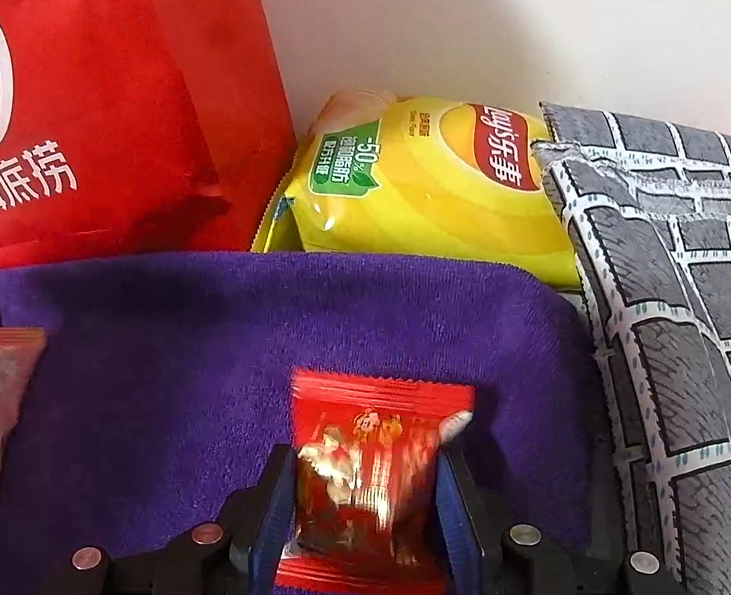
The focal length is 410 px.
Query: Estimate how far the surface at (x=513, y=320) lies from the surface at (x=127, y=500) in the physical scene.
(a) 6 inches (b) 12 inches (c) 3 inches
Result: (a) 6 inches
Query: Can you measure the surface at (x=545, y=528) to the surface at (x=396, y=136)?
(a) 6 inches (b) 19 inches (c) 4 inches (d) 11 inches
Result: (a) 6 inches
Query: How far is the surface at (x=598, y=437) from me, looking through this camera?
(a) 3 inches (b) 5 inches
Result: (b) 5 inches
Query: Camera distance of the surface at (x=513, y=320)?
(a) 2 inches (b) 5 inches (c) 4 inches
Result: (b) 5 inches
Query: Estimate the distance between the camera and the surface at (x=287, y=59).
(a) 8 inches (b) 21 inches (c) 33 inches (d) 13 inches
Result: (a) 8 inches
Query: The surface at (x=396, y=136) farther than the surface at (x=545, y=528) by?
(a) 8 inches (b) 2 inches (c) 4 inches
Result: (c) 4 inches
